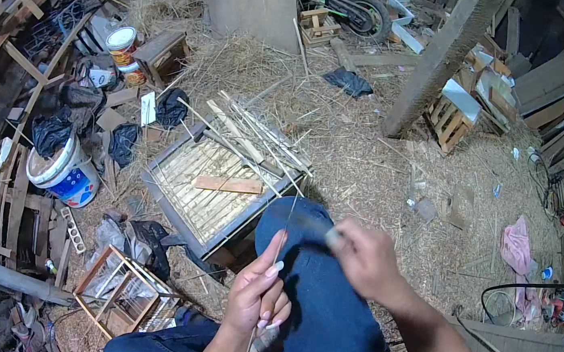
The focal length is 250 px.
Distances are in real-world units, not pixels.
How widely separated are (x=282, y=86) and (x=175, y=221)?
35.37 inches

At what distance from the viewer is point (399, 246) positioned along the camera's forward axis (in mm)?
897

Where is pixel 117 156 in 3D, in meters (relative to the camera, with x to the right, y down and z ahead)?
(-0.818, -0.122, 1.051)

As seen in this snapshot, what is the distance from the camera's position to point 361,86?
3.886 feet

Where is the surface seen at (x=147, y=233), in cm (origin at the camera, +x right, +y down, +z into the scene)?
(-55.8, 22.9, 90.4)

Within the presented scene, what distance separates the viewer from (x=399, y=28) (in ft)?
4.70

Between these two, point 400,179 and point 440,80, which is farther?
point 400,179

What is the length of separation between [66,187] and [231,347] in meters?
1.04

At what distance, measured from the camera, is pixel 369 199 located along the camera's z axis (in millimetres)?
996

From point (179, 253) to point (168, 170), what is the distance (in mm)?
402

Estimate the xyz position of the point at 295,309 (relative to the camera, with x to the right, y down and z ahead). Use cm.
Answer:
(2.8, 22.1, 37.4)

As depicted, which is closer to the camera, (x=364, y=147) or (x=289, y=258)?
(x=289, y=258)

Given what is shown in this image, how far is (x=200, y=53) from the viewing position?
1239 millimetres

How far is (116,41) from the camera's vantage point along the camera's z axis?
0.99 meters

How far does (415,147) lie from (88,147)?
1596mm

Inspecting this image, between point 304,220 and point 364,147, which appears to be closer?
point 304,220

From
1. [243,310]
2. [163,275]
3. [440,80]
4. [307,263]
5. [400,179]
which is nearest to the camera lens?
[243,310]

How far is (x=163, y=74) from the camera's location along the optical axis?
1230mm

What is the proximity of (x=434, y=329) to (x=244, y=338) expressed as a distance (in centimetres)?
29.5

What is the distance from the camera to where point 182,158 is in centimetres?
69.6

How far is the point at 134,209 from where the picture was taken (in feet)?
3.13

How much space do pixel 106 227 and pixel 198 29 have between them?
130.7 cm

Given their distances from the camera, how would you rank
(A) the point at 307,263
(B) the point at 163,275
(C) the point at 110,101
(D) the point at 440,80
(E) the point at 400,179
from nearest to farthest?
(A) the point at 307,263 → (D) the point at 440,80 → (B) the point at 163,275 → (E) the point at 400,179 → (C) the point at 110,101
